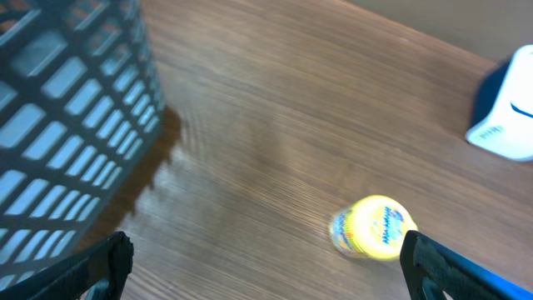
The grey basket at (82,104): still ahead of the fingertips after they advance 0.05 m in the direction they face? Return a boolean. true
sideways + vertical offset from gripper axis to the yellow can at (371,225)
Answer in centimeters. The alignment correction needed for the yellow can at (371,225) in the end effector's frame is 9.4 cm right and 9.4 cm down.
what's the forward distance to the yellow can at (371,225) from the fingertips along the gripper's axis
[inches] 4.6 in or so.
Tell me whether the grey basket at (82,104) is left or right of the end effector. My answer: left.
